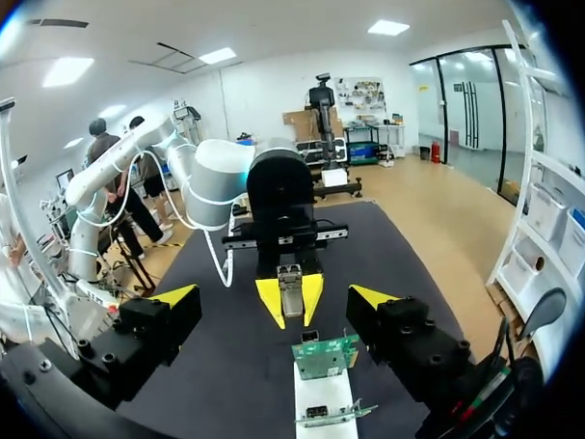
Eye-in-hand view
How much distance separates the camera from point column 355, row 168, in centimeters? 343.6
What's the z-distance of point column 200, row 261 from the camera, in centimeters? 53.7
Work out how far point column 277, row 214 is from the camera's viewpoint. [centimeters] 22.5
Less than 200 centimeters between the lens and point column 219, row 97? no
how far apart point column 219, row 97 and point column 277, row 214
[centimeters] 397.2
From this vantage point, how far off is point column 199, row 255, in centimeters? 56.9
